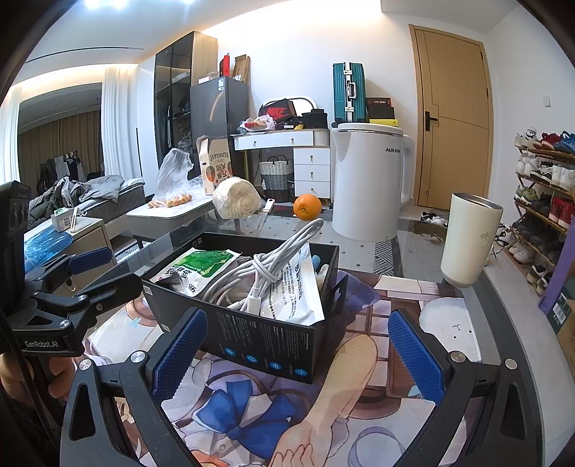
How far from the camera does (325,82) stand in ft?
6.028

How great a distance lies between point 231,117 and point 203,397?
95.46 inches

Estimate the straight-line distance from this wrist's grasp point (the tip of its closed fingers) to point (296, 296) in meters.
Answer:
0.030

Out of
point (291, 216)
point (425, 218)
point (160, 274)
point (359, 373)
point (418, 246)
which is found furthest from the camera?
point (425, 218)

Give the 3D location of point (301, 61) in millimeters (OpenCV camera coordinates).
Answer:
(38, -2069, 1776)

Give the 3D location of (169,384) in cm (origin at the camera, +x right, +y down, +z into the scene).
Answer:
(-4.8, 5.0, 6.0)

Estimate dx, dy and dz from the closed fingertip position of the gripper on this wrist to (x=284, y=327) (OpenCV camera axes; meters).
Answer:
(-0.010, 0.013, 0.004)

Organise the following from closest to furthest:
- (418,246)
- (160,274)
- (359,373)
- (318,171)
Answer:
(359,373)
(160,274)
(418,246)
(318,171)

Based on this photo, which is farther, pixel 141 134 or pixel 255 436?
pixel 141 134

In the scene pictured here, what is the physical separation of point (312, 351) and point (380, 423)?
0.086 metres

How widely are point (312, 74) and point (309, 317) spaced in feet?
8.424

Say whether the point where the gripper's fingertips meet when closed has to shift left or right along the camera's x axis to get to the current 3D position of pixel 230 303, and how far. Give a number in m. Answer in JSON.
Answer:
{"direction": "left", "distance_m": 0.059}

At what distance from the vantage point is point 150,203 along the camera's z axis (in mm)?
1086

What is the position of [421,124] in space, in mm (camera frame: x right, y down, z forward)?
(1269, -1279, 1749)

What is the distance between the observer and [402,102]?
170.3 cm

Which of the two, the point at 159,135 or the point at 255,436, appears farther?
the point at 159,135

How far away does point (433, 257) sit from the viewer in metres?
0.351

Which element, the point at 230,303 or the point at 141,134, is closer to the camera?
the point at 230,303

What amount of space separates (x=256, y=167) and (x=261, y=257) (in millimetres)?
2401

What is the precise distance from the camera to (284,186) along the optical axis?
216.9 centimetres

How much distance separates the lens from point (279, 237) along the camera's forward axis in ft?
1.434

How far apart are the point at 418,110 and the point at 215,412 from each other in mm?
2547

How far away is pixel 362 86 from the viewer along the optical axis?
1.462 meters

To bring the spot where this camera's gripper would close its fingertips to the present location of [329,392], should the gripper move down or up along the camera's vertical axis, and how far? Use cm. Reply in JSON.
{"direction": "down", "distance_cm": 8.2}

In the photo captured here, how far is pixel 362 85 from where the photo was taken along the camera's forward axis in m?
1.460

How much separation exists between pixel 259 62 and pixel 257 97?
492mm

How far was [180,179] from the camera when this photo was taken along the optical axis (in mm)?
1123
